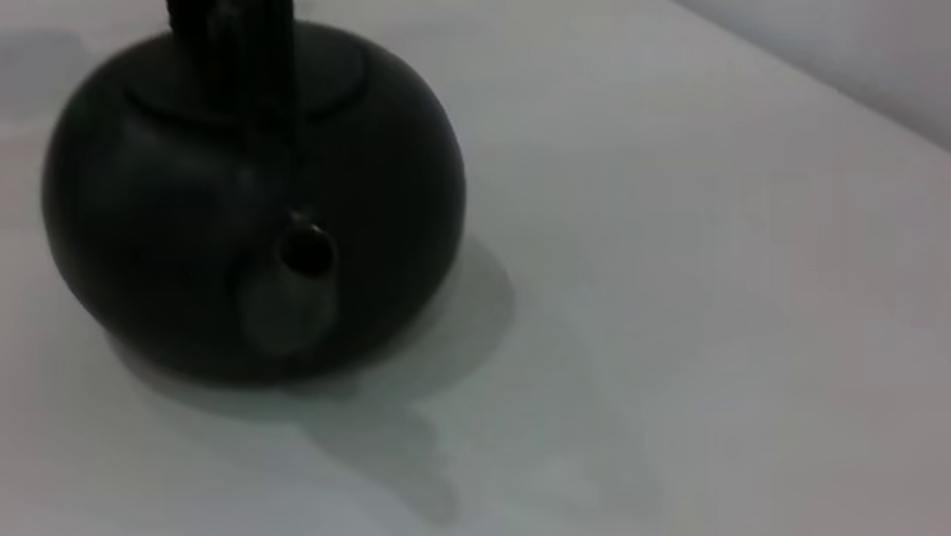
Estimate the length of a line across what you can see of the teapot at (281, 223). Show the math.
Actual size ≈ 11.7 cm
Edge pixels: (118, 53), (391, 338)
Apparent size = √((391 − 118)² + (338 − 53)²) = 395 px
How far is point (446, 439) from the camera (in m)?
0.34
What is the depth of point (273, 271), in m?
0.28
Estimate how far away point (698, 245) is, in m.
0.42
